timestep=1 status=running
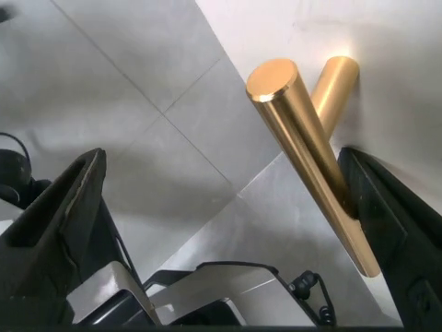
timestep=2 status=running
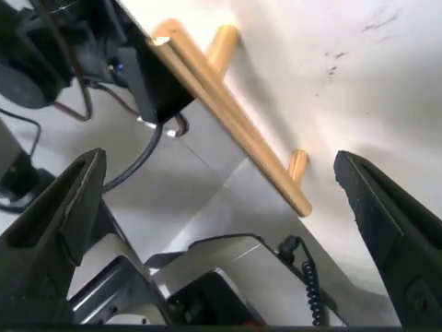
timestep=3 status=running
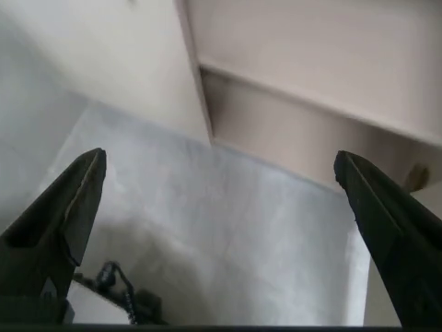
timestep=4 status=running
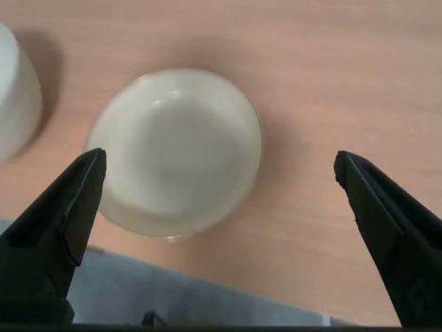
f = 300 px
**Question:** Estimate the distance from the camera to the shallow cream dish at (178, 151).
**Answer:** I'd estimate 26.2 centimetres.

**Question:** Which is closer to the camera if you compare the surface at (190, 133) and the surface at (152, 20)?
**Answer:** The surface at (190, 133) is nearer.

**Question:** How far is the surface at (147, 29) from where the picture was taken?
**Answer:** It's roughly 32.8 centimetres from the lens.

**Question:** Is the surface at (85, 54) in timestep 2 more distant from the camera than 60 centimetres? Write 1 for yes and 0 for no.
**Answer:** 0

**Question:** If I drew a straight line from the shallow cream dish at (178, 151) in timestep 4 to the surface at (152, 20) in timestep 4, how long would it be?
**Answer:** 17.1 centimetres

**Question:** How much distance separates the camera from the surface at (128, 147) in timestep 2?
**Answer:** The camera is 75.2 centimetres from the surface at (128, 147) in timestep 2.

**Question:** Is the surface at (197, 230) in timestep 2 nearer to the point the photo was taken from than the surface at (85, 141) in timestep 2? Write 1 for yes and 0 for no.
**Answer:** 0

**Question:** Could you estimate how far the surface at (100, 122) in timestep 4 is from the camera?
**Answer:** It's about 26.0 centimetres away.

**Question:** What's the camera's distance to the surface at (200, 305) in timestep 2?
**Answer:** 59.3 centimetres, roughly.

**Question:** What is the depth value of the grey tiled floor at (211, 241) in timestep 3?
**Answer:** Around 78.3 centimetres.

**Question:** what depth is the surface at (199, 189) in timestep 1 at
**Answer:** Estimated at 85.9 centimetres.

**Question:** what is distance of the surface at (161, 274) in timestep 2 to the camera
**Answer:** Close to 67.7 centimetres.

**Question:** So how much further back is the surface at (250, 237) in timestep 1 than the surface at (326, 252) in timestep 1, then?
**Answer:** The surface at (250, 237) in timestep 1 sits 12.1 centimetres further back.

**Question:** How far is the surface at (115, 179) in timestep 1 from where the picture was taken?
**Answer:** About 72.0 centimetres from the camera.

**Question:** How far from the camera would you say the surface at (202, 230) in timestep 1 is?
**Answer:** 96.2 centimetres, roughly.

